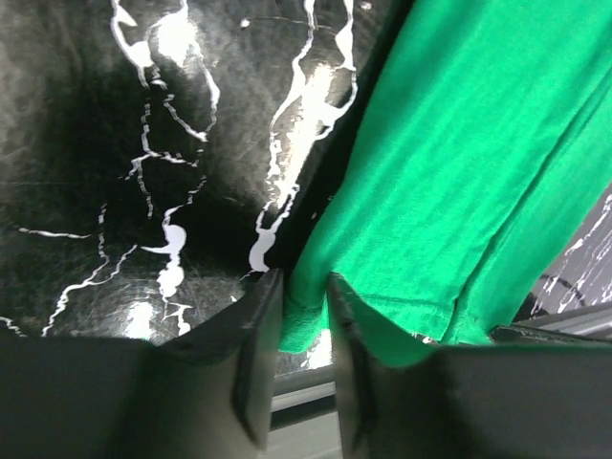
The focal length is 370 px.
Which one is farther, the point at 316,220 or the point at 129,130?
the point at 316,220

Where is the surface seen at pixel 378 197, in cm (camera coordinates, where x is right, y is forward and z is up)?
(2.8, 14.8, 1.4)

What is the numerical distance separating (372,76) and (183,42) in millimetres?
63

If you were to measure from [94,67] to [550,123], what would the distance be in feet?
0.659

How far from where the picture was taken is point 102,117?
0.094m

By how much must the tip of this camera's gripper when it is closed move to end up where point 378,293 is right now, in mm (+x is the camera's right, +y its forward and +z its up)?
(37, 34, -10)

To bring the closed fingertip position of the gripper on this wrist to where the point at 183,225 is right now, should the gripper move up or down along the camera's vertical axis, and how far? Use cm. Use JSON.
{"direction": "up", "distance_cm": 2.2}

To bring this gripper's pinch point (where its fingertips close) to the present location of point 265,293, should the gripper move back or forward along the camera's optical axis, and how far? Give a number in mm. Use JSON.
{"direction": "back", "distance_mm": 35}

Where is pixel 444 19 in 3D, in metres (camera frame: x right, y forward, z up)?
(0.047, 0.127, 0.074)

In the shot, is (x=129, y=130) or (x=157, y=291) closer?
(x=129, y=130)

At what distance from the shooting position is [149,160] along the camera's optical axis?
0.343 ft

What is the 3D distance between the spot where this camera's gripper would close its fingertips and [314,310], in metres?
0.015

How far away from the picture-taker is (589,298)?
396 mm

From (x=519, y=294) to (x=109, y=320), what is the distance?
0.261 meters

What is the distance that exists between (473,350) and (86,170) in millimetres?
101

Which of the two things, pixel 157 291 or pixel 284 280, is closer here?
pixel 157 291

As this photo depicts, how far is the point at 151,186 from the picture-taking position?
0.109 metres

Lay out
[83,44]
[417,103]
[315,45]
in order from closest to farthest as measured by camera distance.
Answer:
[83,44], [315,45], [417,103]

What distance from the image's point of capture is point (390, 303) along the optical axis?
19.1 cm

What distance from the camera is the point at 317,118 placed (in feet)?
0.409

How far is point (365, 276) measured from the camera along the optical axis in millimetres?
171

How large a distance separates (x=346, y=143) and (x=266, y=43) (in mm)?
46

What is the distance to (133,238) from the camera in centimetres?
11.4

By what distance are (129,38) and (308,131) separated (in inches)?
2.28

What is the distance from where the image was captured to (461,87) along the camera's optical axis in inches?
5.72

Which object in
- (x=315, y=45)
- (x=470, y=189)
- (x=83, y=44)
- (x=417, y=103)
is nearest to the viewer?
(x=83, y=44)

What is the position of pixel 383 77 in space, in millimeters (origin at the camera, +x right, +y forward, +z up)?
(27, 129, 54)
